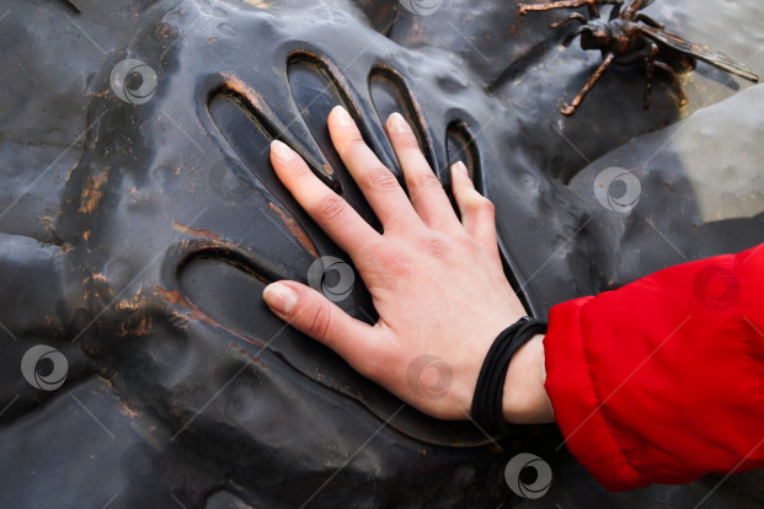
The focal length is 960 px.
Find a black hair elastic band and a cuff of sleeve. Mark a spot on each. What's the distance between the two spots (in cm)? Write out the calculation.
Black hair elastic band: pixel (498, 373), depth ≈ 45.3 cm
Cuff of sleeve: pixel (582, 400), depth ≈ 42.2 cm
Difference in the image plane ≈ 3.4 cm
Depth difference = 45.3 - 42.2 = 3.1 cm
Distance = √(difference in the image plane² + depth difference²) = √(3.4² + 3.1²) = 4.6 cm
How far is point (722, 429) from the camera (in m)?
0.402
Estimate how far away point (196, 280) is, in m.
0.460
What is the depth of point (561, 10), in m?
0.651
